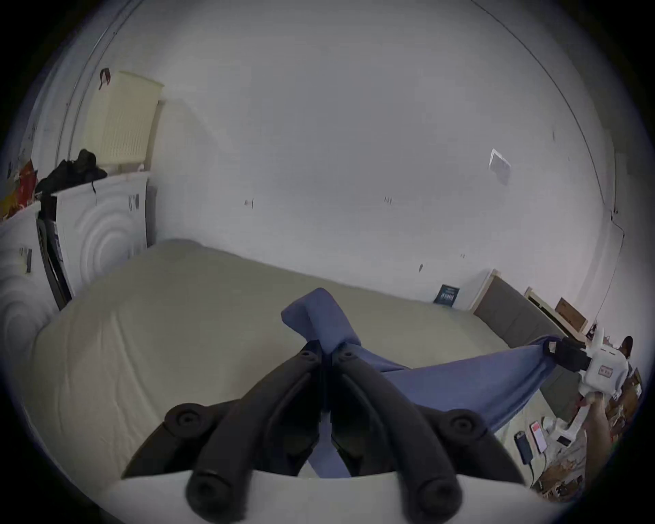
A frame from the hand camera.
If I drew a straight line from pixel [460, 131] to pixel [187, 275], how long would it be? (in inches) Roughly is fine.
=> 58
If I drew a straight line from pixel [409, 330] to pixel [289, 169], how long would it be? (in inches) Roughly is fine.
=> 35
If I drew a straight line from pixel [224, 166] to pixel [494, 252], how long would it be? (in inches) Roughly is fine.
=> 67
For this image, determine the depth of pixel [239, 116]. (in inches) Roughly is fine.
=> 26
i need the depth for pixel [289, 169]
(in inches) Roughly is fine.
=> 31
